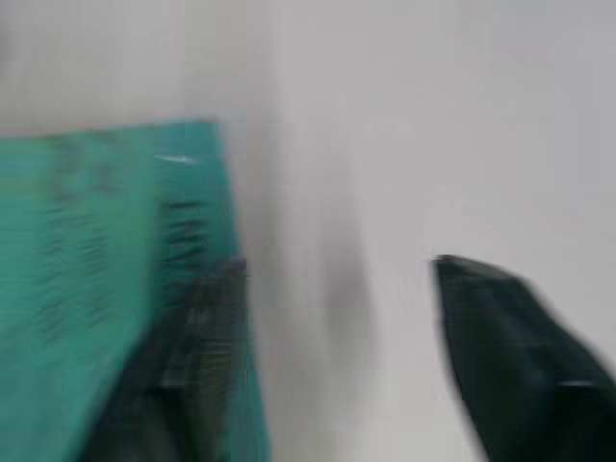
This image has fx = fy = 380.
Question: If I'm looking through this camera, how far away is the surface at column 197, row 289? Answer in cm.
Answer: 7.7 cm.

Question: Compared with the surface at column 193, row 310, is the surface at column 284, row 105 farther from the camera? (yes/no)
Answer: Yes.

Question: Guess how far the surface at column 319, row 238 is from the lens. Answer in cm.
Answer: 13.8 cm.

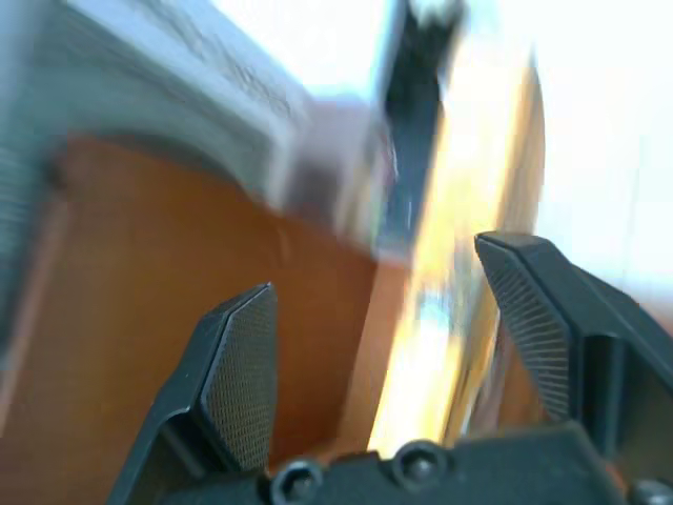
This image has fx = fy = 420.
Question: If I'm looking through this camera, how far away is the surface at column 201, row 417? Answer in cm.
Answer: 6.7 cm.

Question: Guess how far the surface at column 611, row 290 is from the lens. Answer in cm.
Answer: 7.2 cm.

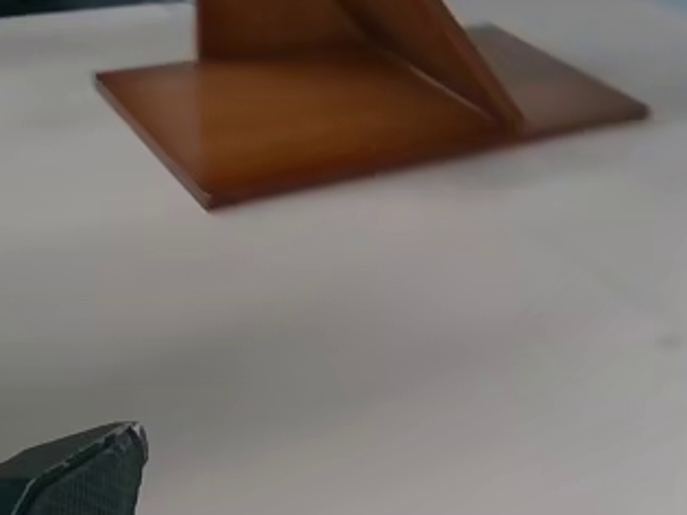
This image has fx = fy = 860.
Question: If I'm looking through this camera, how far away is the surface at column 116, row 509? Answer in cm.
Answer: 9.2 cm.

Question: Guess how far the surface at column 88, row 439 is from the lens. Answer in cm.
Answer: 9.3 cm.

